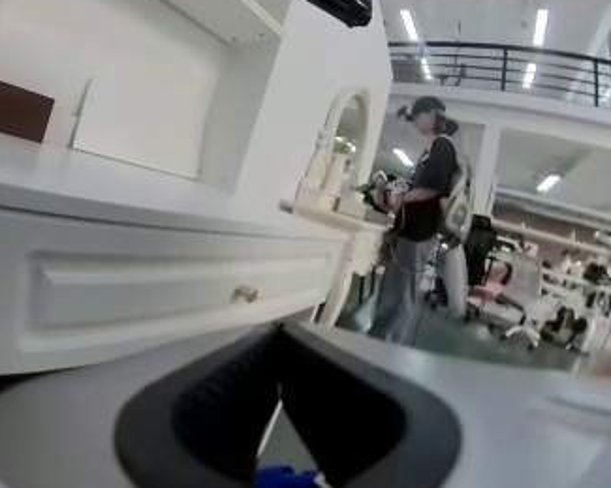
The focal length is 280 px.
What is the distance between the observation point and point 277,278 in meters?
0.440

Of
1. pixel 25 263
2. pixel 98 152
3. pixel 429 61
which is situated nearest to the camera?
pixel 25 263

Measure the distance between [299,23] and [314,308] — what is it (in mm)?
1183

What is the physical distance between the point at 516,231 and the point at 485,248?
0.823m

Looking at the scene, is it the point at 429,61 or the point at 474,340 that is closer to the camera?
the point at 474,340

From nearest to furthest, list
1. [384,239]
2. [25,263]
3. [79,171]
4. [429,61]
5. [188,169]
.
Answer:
[25,263]
[79,171]
[188,169]
[384,239]
[429,61]

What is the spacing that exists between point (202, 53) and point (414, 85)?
148.61 inches

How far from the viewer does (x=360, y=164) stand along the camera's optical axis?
1.924m

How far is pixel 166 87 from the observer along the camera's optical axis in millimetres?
691

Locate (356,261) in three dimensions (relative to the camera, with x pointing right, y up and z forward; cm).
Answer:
(22.3, -8.1, 126.1)

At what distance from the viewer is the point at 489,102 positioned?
309.9 cm

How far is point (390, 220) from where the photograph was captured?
1523 mm

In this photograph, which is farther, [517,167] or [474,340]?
[517,167]

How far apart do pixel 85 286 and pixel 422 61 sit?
502.9cm

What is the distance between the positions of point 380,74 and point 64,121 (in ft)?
6.924

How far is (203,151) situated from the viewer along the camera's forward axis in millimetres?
843

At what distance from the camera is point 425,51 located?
369.6 centimetres

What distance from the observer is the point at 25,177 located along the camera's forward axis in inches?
6.04

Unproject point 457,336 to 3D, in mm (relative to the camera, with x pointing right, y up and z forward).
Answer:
(1395, -889, 2517)

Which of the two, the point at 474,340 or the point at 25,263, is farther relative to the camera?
the point at 474,340

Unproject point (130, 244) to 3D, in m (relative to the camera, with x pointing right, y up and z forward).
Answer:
(-0.150, -0.006, 0.220)

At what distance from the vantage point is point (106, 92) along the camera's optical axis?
0.553 m

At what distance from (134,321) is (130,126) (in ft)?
2.080
